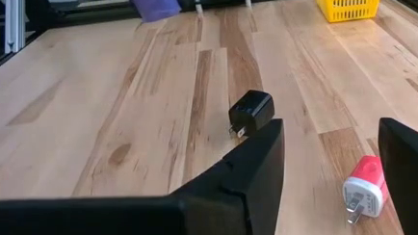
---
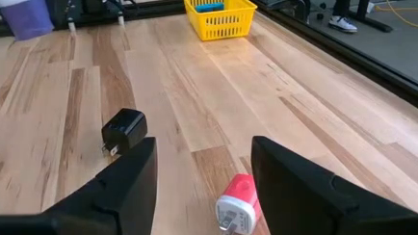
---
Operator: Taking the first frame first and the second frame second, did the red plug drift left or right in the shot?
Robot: left
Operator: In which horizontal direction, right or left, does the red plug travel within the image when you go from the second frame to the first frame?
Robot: right
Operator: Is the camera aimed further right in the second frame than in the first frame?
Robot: yes
